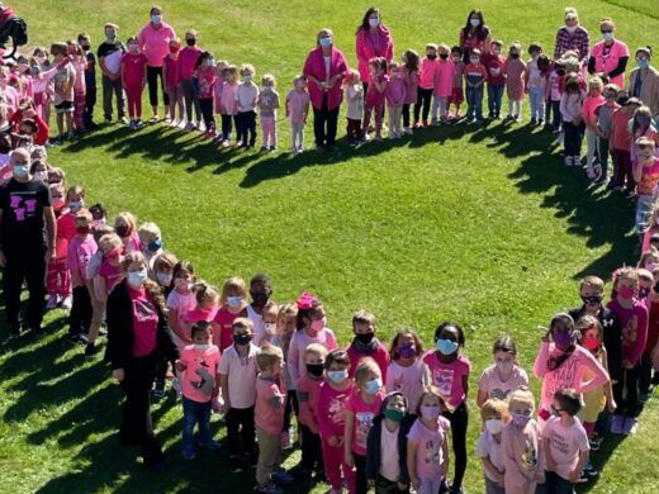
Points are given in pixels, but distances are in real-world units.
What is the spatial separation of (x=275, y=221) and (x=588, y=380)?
732 cm

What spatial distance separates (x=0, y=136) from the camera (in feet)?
51.1

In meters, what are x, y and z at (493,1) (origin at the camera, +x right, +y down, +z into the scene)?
(3.79, -5.67, 28.48)

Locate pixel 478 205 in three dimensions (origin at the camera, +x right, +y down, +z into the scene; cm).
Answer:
(215, -59, 1777)

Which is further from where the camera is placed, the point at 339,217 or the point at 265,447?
the point at 339,217

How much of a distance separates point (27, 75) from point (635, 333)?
38.8 ft

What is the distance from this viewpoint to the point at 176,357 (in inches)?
463

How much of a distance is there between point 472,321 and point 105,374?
13.9 ft

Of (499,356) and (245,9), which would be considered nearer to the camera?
(499,356)

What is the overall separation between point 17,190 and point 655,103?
10.2 meters

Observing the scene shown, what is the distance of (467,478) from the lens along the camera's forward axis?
1142 cm

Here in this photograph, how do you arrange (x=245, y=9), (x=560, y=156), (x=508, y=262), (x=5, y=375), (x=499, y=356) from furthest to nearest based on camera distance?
1. (x=245, y=9)
2. (x=560, y=156)
3. (x=508, y=262)
4. (x=5, y=375)
5. (x=499, y=356)

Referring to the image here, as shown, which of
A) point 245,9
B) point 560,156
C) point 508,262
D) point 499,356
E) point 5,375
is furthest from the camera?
point 245,9

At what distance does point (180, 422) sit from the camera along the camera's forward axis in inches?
488

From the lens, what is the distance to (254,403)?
1141 cm

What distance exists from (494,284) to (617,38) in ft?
38.4

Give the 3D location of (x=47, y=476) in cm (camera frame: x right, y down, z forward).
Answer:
(-260, 212, 1140)

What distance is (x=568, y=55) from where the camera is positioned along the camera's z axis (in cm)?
2009

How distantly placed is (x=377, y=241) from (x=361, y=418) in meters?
6.50

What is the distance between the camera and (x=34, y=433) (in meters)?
12.1

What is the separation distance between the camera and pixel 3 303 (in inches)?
594

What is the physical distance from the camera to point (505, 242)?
54.6 feet

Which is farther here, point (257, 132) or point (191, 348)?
point (257, 132)
